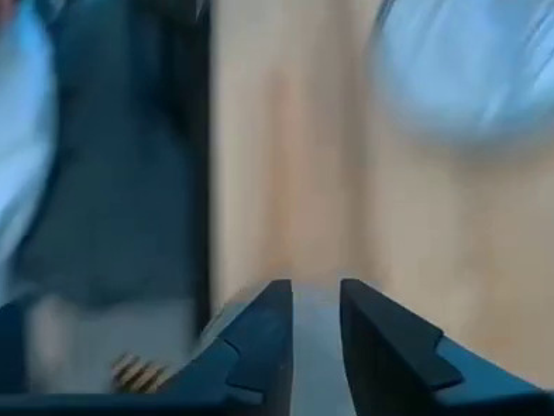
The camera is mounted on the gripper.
How far do I shift left or right to line up with the blurred tin at (509,50) (cm)? Tell me briefly.
My estimate is 6.9 cm to the right.
In the gripper's own coordinates, how far up or down is the blurred tin at (509,50) from its approach axis (cm)? Tell me briefly.
Moving 5.5 cm up aligns it.
Is the gripper going to be short of the blurred tin at (509,50) even after moving 10 cm in the direction it points? Yes or no?
no
